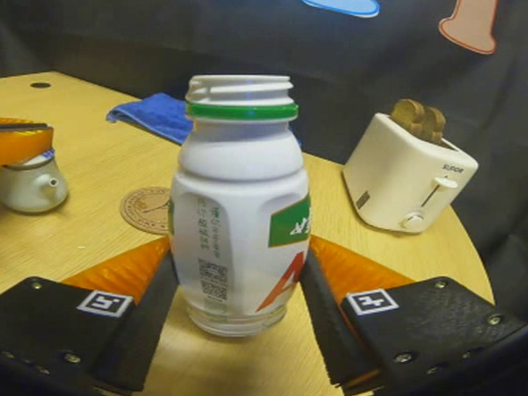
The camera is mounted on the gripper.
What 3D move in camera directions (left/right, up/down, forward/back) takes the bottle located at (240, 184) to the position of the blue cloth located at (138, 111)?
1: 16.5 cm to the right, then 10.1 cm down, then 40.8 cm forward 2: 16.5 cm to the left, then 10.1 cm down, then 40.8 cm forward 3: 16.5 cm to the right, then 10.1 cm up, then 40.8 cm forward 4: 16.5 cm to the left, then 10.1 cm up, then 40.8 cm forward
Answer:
4
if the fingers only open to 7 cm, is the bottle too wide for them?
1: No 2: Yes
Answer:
1
